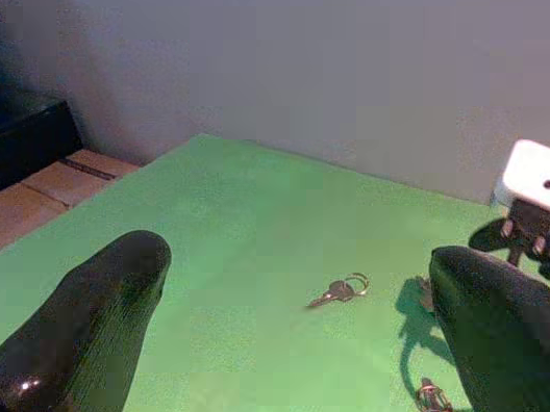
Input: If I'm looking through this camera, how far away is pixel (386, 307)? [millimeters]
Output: 387
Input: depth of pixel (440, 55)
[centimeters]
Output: 45.2
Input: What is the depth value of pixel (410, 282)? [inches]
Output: 16.2
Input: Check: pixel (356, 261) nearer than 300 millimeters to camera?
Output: no
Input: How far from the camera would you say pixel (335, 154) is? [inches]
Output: 23.0
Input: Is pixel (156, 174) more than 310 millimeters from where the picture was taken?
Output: yes
